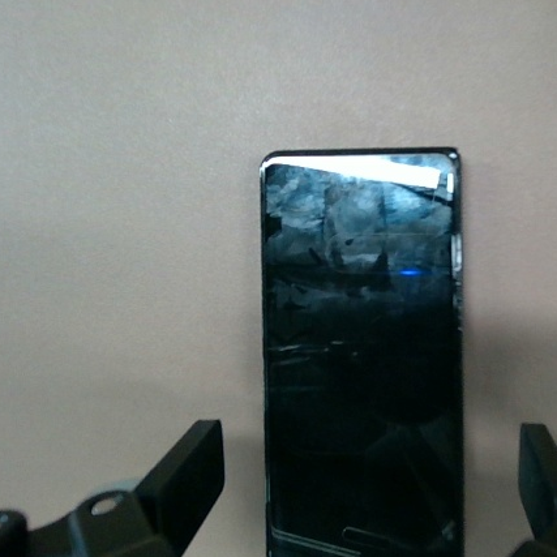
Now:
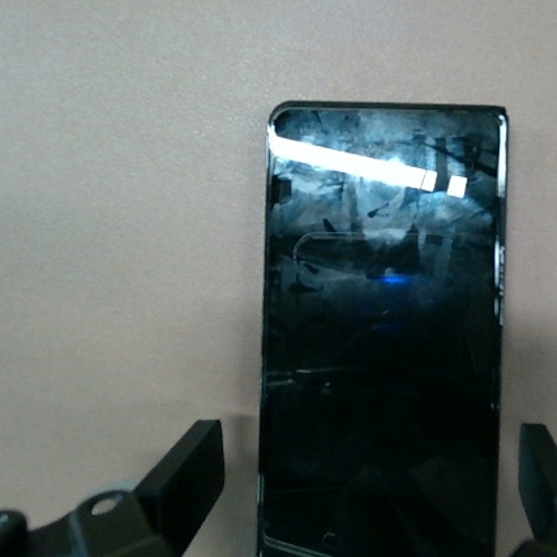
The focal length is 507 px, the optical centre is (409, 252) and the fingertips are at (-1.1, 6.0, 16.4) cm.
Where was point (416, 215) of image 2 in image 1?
[385, 242]
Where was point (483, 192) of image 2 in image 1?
[440, 220]
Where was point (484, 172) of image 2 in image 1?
[441, 203]
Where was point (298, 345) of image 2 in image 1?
[292, 353]
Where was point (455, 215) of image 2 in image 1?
[418, 241]
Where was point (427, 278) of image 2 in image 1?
[397, 294]
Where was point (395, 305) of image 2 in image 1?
[372, 318]
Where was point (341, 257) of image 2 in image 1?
[324, 279]
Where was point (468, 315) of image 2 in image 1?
[434, 322]
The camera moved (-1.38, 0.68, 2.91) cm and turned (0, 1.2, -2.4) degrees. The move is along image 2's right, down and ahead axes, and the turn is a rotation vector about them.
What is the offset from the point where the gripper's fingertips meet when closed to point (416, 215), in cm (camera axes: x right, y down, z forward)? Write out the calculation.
In image 1: (385, 242)
Lens distortion: small
Corrected for the turn = (385, 242) rotated by (0, -1.2, 2.4) degrees = (375, 241)
Disparity in x = 375 - 416 = -41 px
Pixels from centre = 375 - 409 = -34 px
Depth = (focal length × move right - pixels from centre × move ahead) / disparity = (507 × (-1.38) - (-34) × 2.91) / (-41) = (-699.66 - (-98.94)) / (-41) = -600.72 / (-41) = 14.7 cm
Right of the camera = (x - centre x) × depth / focal length = (416 - 409) × 14.7 / 507 = 0.2 cm
Down from the camera = (y - centre y) × depth / focal length = (215 - 252) × 14.7 / 507 = -1.1 cm
Offset = (right, down, depth) - fingertips = (0.2, -1.1, 14.7) - (-1.1, 6.0, 16.4) = (1.3, -7.1, -1.7) cm
Is that point where the fingertips would close? no
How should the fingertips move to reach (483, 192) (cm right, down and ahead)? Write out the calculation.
In image 1: (440, 220)
Lens distortion: small
Corrected for the turn = (440, 220) rotated by (0, -1.2, 2.4) degrees = (431, 221)
Disparity in x = 431 - 483 = -52 px
Pixels from centre = 431 - 409 = 22 px
Depth = (focal length × move right - pixels from centre × move ahead) / disparity = (507 × (-1.38) - 22 × 2.91) / (-52) = (-699.66 - 64.02) / (-52) = -763.68 / (-52) = 14.7 cm
Right of the camera = (x - centre x) × depth / focal length = (483 - 409) × 14.7 / 507 = 2.1 cm
Down from the camera = (y - centre y) × depth / focal length = (192 - 252) × 14.7 / 507 = -1.7 cm
Offset = (right, down, depth) - fingertips = (2.1, -1.7, 14.7) - (-1.1, 6.0, 16.4) = (3.2, -7.7, -1.7) cm
Is that point where the fingertips would close? no
